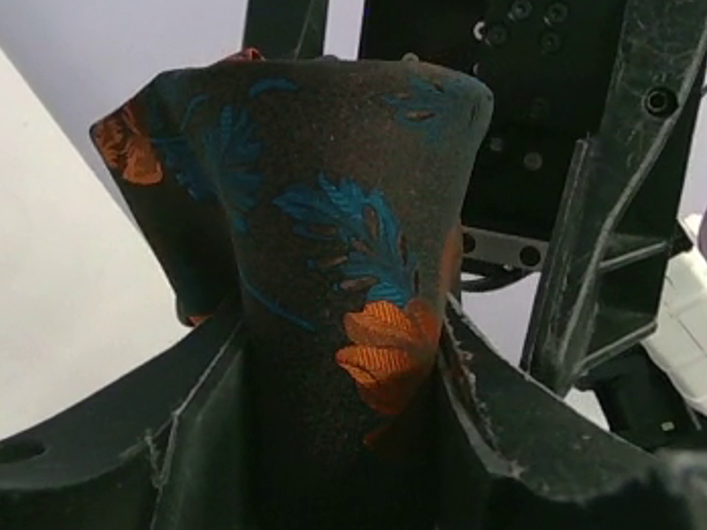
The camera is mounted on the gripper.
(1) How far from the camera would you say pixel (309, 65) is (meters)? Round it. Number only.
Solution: 0.11
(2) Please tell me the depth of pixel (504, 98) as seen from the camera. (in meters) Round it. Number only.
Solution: 0.22
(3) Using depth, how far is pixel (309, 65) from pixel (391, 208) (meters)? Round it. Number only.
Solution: 0.02
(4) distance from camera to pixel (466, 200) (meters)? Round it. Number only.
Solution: 0.25
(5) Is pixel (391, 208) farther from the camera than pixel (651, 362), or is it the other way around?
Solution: pixel (651, 362)
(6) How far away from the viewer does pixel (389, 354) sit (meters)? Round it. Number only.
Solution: 0.11
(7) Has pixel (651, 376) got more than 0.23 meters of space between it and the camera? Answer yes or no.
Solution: Yes.
